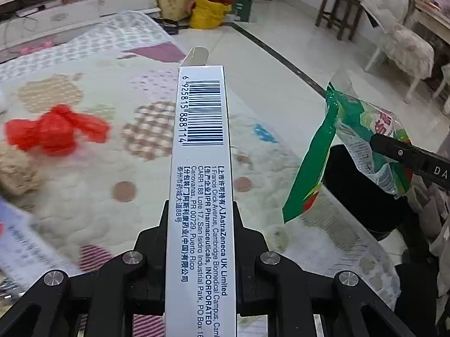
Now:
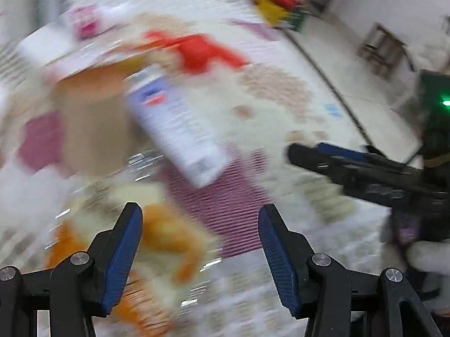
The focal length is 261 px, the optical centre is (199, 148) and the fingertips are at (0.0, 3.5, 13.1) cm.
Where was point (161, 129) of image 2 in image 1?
[9, 262]
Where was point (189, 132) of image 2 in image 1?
[36, 259]
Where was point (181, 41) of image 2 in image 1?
[35, 127]
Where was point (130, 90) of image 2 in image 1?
out of view
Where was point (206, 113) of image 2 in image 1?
[78, 207]
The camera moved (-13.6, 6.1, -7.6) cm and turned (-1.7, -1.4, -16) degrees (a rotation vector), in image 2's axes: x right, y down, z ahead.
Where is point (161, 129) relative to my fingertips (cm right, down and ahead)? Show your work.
In image 1: (9, 262)
Lens distortion: too large to triangulate
Estimated depth: about 23.3 cm
Right of the camera = (x - centre x) * depth / focal length = (161 - 199) * 23.3 / 261 = -3.4 cm
Down from the camera = (y - centre y) * depth / focal length = (129 - 148) * 23.3 / 261 = -1.7 cm
Offset = (right, down, depth) - fingertips = (-3.4, -1.7, 23.3) - (0.0, 3.5, 13.1) = (-3.4, -5.2, 10.2) cm
Between the fingers? no
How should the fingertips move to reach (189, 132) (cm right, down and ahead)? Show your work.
In image 1: (36, 259)
Lens distortion: too large to triangulate
Estimated depth: about 24.3 cm
Right of the camera = (x - centre x) * depth / focal length = (189 - 199) * 24.3 / 261 = -0.9 cm
Down from the camera = (y - centre y) * depth / focal length = (132 - 148) * 24.3 / 261 = -1.5 cm
Offset = (right, down, depth) - fingertips = (-0.9, -1.5, 24.3) - (0.0, 3.5, 13.1) = (-0.9, -5.0, 11.2) cm
Between the fingers? no
